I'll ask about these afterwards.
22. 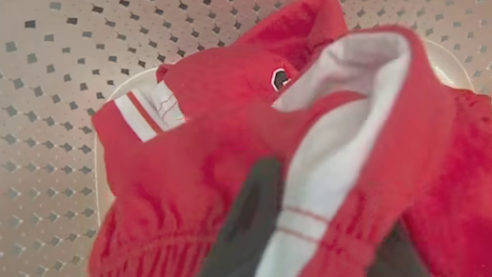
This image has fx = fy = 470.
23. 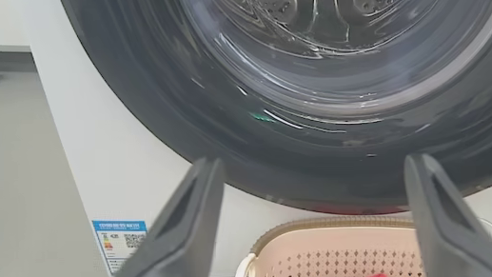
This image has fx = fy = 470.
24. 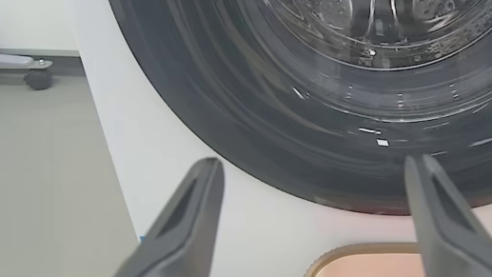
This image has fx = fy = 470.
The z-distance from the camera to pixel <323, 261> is 0.490 m.
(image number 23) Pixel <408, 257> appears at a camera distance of 0.550 m.
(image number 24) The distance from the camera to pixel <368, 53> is 0.423 m.
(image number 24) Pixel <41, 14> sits 1.121 m from the camera.
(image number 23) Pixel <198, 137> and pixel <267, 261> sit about 0.171 m from each other.
